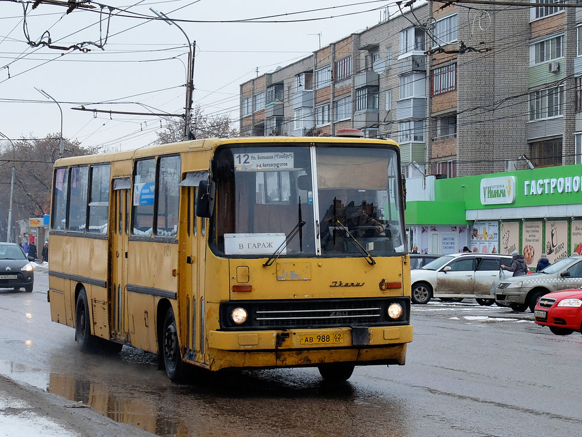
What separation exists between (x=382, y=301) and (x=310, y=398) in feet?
3.96

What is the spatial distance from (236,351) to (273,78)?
67.4 m

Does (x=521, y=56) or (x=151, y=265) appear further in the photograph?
(x=521, y=56)

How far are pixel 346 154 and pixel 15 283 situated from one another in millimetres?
21970

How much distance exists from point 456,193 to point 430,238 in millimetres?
2575

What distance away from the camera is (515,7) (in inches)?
1973

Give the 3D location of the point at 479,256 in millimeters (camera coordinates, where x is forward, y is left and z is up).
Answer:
(28636, -5715, -1168)

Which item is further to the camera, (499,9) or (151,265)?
(499,9)

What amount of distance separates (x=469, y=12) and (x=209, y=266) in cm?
4002

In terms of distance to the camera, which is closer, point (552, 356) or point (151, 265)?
point (151, 265)

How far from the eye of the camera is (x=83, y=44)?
2115cm

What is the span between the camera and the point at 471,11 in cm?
4838

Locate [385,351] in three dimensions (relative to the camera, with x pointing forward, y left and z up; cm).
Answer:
(932, -94, -132)

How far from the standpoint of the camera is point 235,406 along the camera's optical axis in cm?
889

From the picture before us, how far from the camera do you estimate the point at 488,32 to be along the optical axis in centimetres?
4846

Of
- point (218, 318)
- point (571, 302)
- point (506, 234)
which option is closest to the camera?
point (218, 318)

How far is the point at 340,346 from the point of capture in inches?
354

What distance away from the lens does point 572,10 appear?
44.0 m

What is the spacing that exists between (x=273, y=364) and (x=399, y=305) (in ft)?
4.69

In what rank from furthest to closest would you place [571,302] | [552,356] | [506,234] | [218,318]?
[506,234] → [571,302] → [552,356] → [218,318]

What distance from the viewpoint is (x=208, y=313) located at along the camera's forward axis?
895 centimetres

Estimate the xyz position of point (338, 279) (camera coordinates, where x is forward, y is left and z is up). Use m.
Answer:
(9.05, -0.46, -0.59)

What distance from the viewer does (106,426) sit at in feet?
24.6
